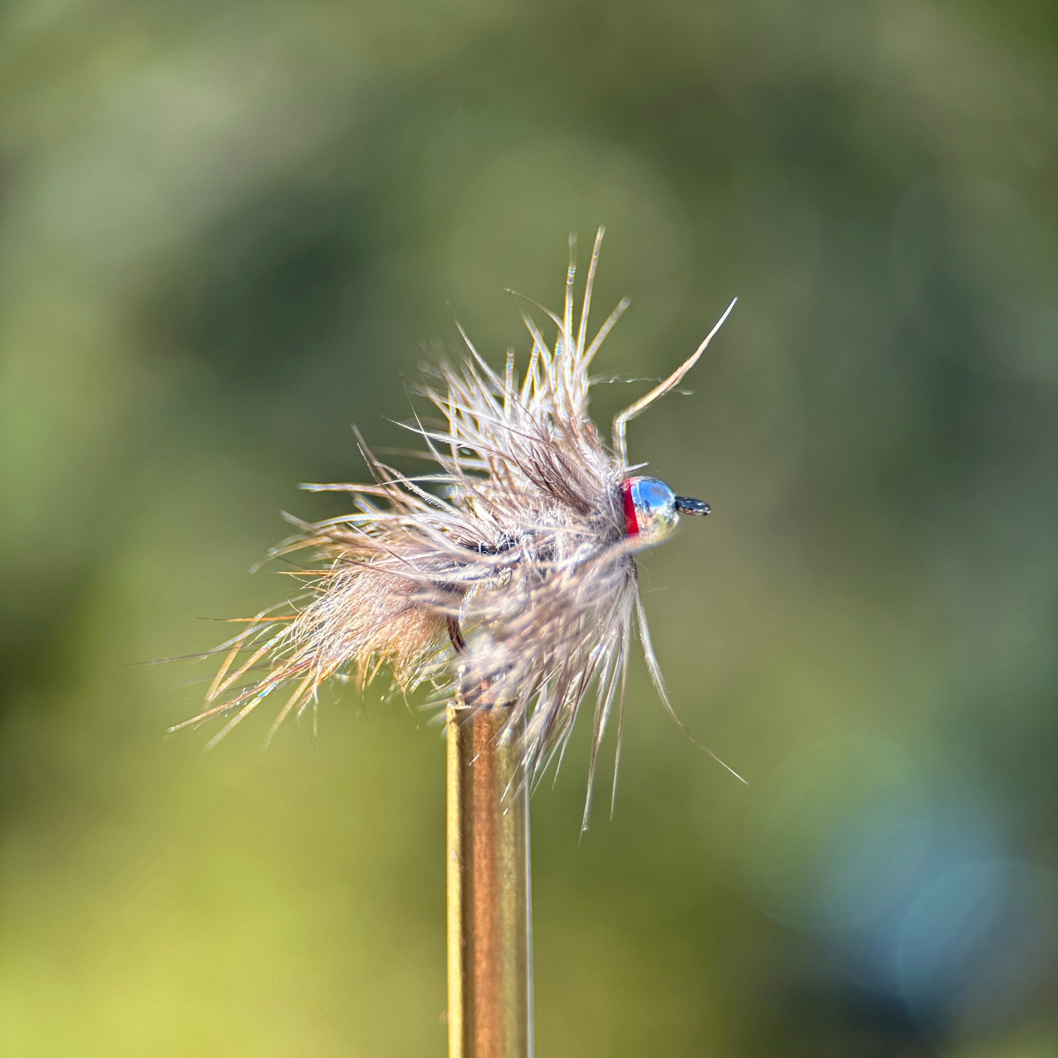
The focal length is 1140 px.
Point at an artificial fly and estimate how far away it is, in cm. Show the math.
Pixel: (481, 555)
Opposite edges: (211, 741), (731, 309)
Apparent span = sqrt((731 - 211)^2 + (741 - 309)^2) = 676 px
True span: about 3.0 cm
Distance = focal length * true span / apparent span = 1140 * 3.0 / 676 = 5.1 cm
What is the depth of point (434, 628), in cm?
5.2
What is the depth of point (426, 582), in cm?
4.9
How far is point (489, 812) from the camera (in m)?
0.046
